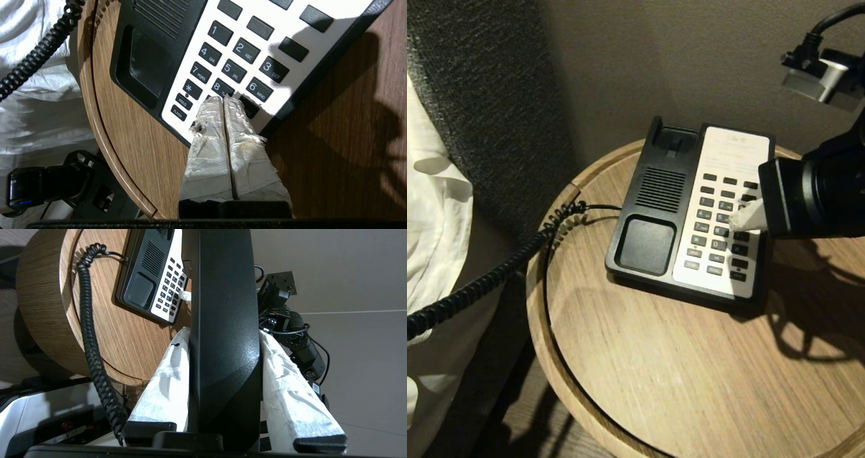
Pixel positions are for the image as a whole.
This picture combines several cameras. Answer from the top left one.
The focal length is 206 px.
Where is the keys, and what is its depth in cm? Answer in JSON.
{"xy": [233, 70], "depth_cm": 13.0}
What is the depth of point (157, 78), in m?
0.18
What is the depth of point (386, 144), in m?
0.14
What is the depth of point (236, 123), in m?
0.11
